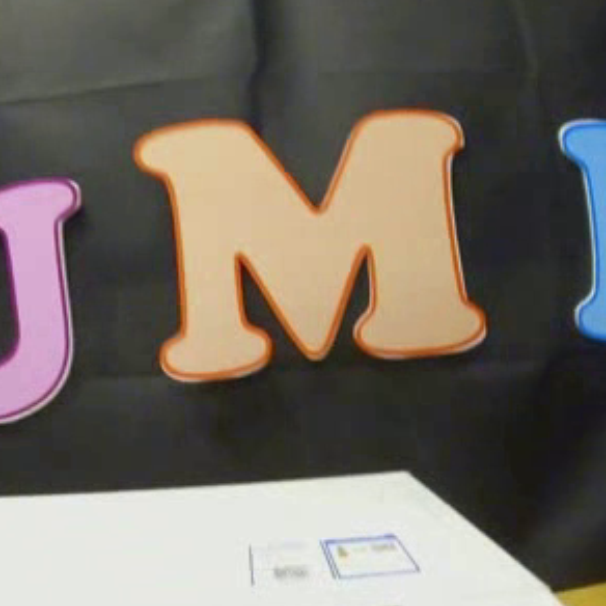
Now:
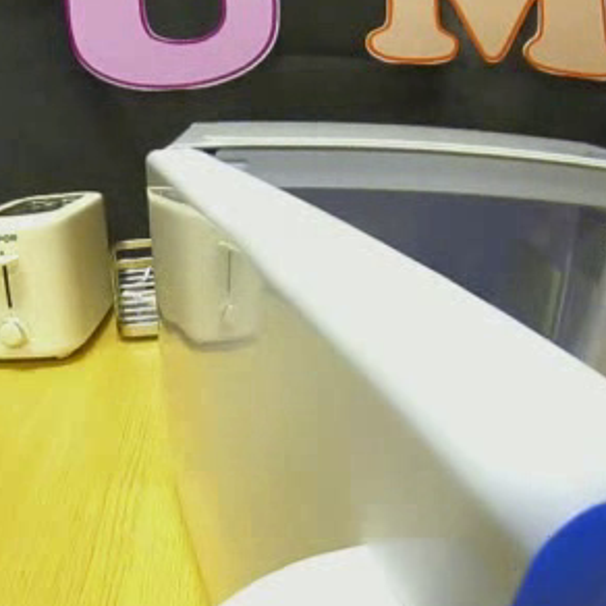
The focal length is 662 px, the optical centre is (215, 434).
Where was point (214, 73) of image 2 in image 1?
[15, 405]
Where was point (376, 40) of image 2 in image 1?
[172, 354]
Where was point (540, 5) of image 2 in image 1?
[370, 264]
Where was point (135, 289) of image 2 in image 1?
out of view
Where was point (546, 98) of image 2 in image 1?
[389, 387]
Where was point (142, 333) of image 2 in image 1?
out of view
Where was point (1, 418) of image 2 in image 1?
out of view
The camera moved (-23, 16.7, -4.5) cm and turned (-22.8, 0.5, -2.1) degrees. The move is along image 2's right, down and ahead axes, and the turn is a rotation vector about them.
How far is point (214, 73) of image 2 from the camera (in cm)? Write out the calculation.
Same point in image 1: (15, 405)
Lens distortion: too large to triangulate
Depth ≈ 71.0 cm
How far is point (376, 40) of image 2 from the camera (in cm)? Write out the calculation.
Same point in image 1: (172, 354)
Lens distortion: too large to triangulate
Depth ≈ 65.4 cm
